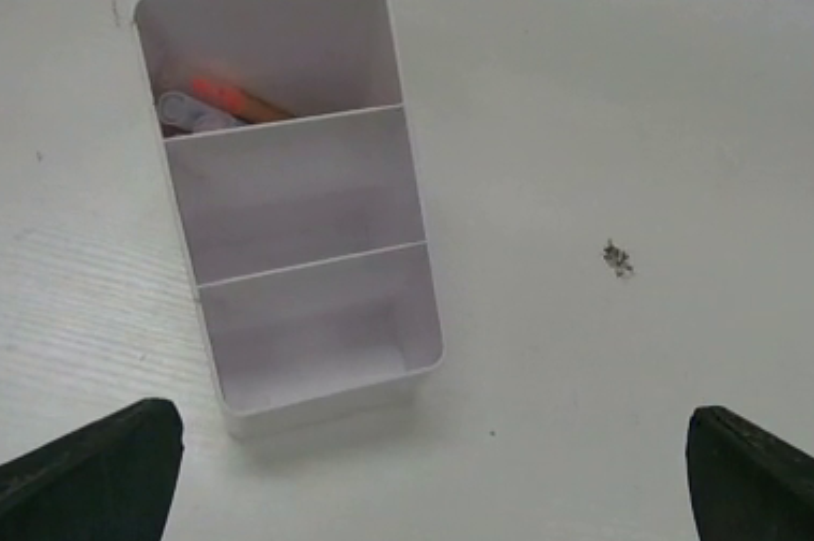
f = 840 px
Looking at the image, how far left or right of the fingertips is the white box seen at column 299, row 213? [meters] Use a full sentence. Laterally, the white box seen at column 299, row 213 lies away from the gripper tips by 0.070 m left.
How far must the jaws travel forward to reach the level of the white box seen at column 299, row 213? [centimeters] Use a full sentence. Depth-wise, along the approach, the white box seen at column 299, row 213 lies in front of the fingers by 20.6 cm.
